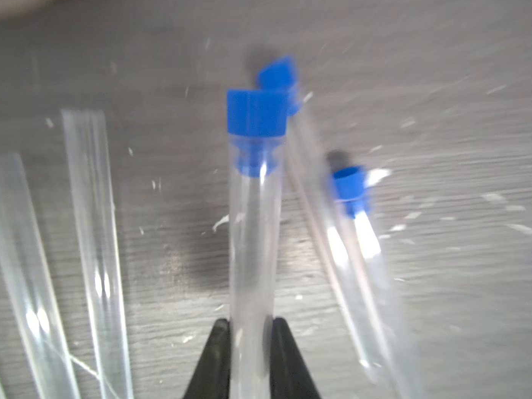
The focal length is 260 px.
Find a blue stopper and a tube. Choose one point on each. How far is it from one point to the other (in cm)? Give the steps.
Blue stopper: at (281, 77), depth ≈ 10.9 cm
Tube: at (2, 186), depth ≈ 11.6 cm
Difference in the image plane ≈ 13.3 cm
Depth difference = 11.6 - 10.9 = 0.7 cm
Distance = √(difference in the image plane² + depth difference²) = √(13.3² + 0.7²) = 13.3 cm
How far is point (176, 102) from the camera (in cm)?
11.5
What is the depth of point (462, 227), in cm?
13.5
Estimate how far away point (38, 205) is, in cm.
11.8
